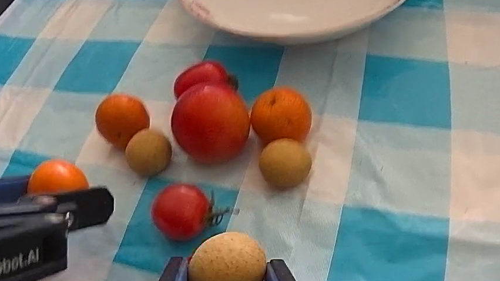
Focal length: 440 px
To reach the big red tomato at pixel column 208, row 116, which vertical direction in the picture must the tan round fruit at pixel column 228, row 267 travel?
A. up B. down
A. up
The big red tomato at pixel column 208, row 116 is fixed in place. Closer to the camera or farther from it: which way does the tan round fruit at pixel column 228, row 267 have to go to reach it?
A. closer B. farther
B. farther
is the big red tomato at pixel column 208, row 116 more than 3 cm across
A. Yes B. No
A. Yes
